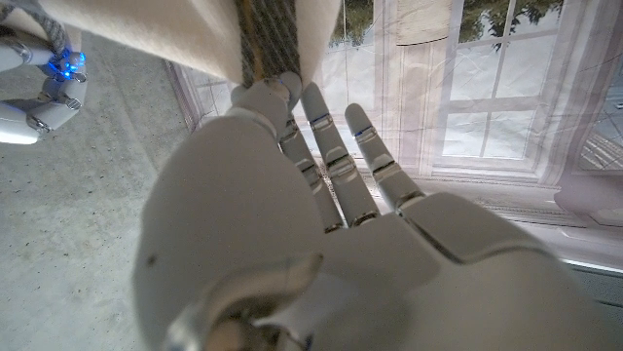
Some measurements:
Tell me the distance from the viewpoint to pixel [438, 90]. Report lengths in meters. Around 0.56 meters
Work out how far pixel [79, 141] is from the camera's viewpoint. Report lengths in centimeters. Around 71 centimeters
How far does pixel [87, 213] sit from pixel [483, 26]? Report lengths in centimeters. Around 124 centimeters
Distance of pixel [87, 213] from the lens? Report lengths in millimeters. Around 738 millimeters
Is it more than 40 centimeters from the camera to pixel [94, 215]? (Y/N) Y
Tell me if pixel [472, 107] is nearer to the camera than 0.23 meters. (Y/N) N
